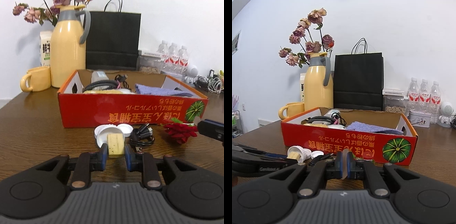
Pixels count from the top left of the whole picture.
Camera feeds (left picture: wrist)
Question: Compute the depth of the red cardboard box seen at 134,112 in camera coordinates.
[A] 1.091 m [B] 0.232 m [C] 0.503 m
Answer: [B] 0.232 m

Question: Check: the blue cloth seen at 162,91 nearer than 0.1 m to camera?
[A] Yes [B] No
Answer: [B] No

Question: How far from the blue cloth seen at 162,91 is the yellow sponge block seen at 115,144?
[A] 0.324 m [B] 0.207 m [C] 0.133 m
Answer: [B] 0.207 m

Question: Measure how far the yellow mug seen at 36,81 and the white lid seen at 126,128 are from each other.
[A] 0.365 m [B] 0.755 m
Answer: [A] 0.365 m

Question: Camera distance of the yellow thermos jug seen at 68,50?
[A] 0.575 m [B] 0.382 m
Answer: [B] 0.382 m

